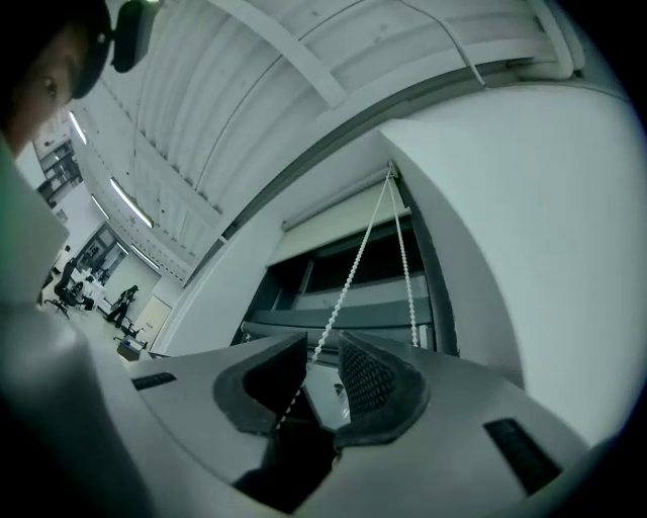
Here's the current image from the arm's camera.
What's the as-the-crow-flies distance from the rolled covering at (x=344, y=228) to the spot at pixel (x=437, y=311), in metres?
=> The distance is about 0.459m.
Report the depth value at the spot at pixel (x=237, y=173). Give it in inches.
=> Somewhere near 46.2in.
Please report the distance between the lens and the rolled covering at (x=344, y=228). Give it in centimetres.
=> Close to 61.6cm.
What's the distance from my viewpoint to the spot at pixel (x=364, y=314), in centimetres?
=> The camera is 34.4cm from the spot at pixel (x=364, y=314).
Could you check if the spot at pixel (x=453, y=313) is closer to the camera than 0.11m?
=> No
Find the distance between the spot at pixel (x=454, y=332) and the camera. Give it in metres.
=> 0.189m or so.
